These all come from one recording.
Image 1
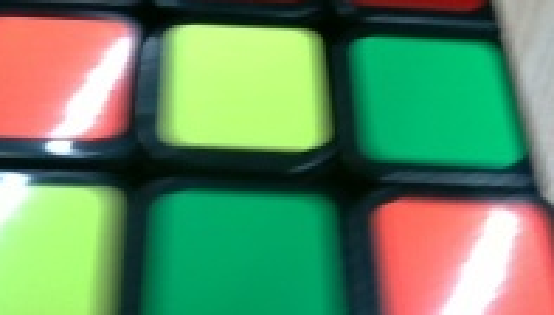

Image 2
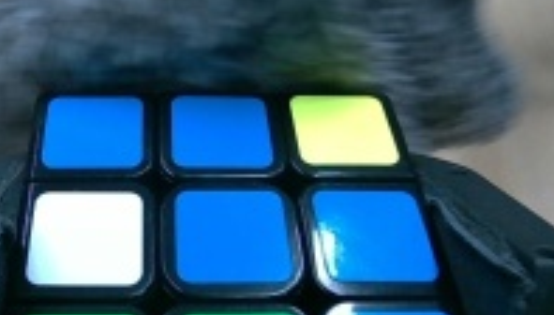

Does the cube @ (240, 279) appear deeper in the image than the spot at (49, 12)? no
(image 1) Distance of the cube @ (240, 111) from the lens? Looks like 6.2 centimetres.
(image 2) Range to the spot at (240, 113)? Approximately 10.1 centimetres.
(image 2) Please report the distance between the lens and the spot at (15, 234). 8.0 centimetres or so.
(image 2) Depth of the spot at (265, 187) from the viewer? 9.2 centimetres, roughly.
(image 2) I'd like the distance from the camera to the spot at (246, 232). Estimated at 8.6 centimetres.
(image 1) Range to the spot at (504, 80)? Its depth is about 7.0 centimetres.
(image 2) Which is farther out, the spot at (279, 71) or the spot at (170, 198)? Looks like the spot at (279, 71).
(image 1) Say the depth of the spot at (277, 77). Close to 6.5 centimetres.
